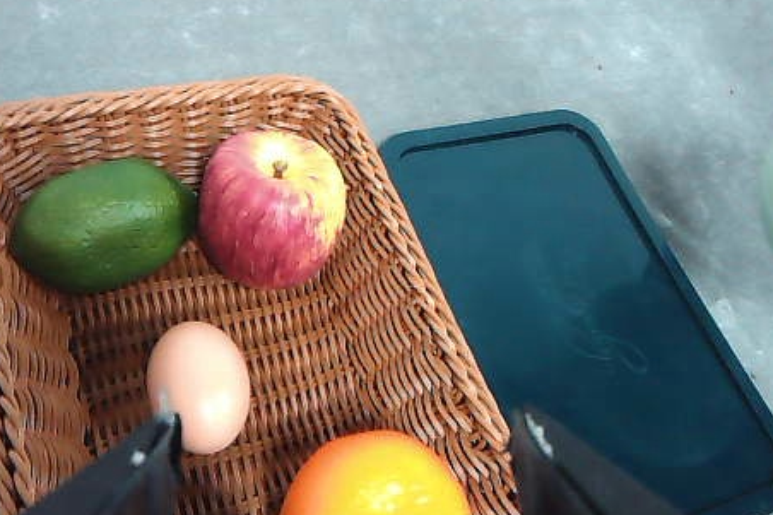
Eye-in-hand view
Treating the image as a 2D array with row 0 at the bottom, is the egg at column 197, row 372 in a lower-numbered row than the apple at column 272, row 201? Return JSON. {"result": "yes"}
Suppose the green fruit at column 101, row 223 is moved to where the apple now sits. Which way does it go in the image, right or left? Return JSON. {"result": "right"}
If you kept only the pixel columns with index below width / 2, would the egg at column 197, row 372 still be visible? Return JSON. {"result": "yes"}
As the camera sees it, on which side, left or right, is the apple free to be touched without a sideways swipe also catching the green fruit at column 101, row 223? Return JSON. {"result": "right"}
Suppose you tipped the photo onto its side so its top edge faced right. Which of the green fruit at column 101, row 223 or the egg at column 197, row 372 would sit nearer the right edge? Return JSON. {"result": "the green fruit"}
